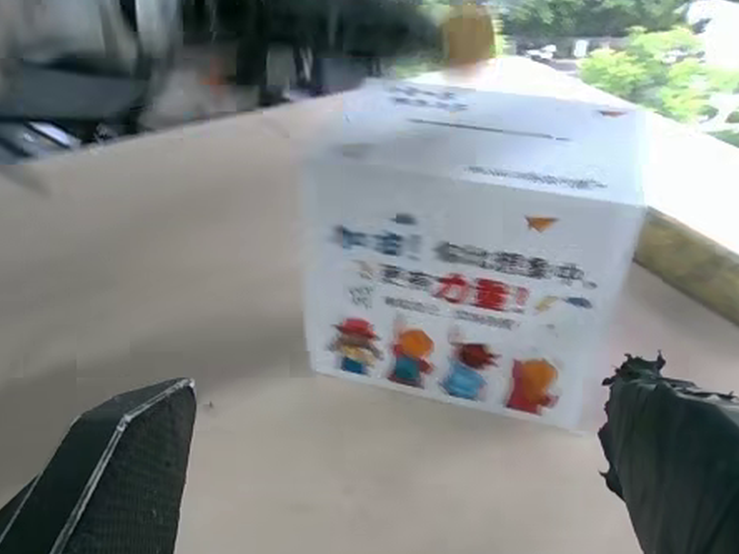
**how wide would u say the white box at pixel (473, 217) is
(in centimeters)**
15.9cm.

**I want to know how far the white box at pixel (473, 217) is from the camera. (in centimeters)**
30.8cm.

